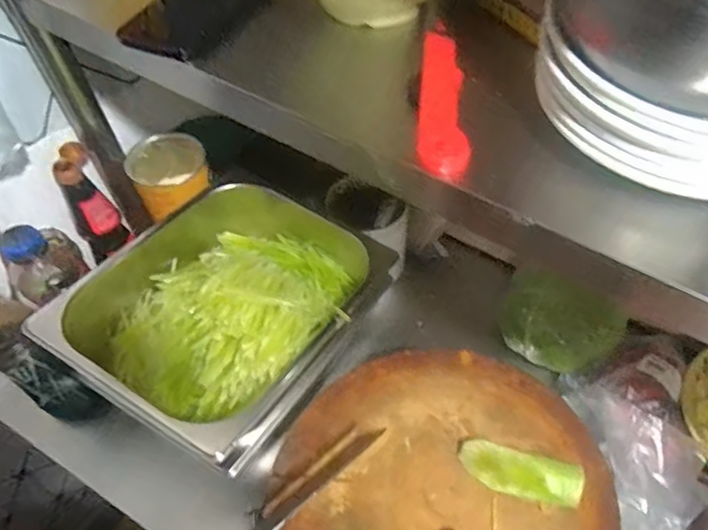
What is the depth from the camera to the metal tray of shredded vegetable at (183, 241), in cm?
64.6
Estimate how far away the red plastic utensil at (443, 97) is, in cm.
42.7
